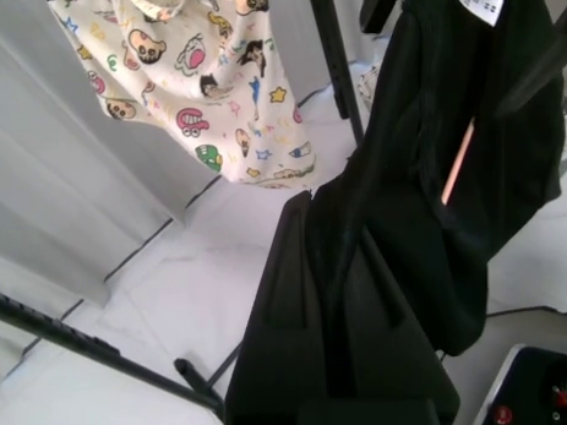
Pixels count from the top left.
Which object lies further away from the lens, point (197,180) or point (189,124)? point (197,180)
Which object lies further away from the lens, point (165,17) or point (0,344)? point (0,344)
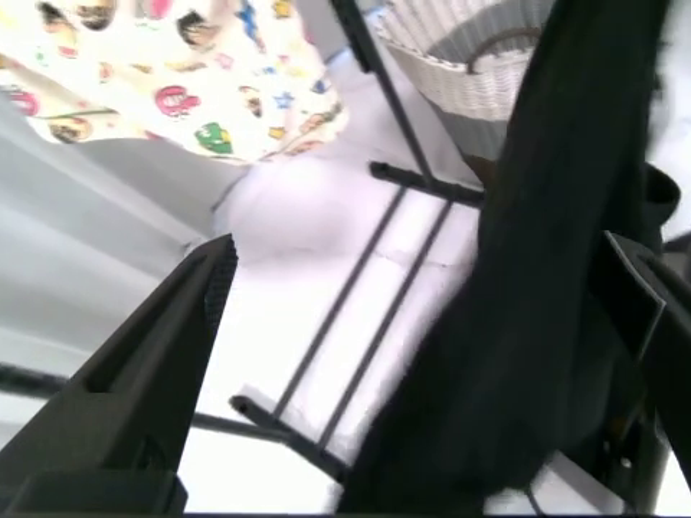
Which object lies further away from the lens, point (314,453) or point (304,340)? point (304,340)
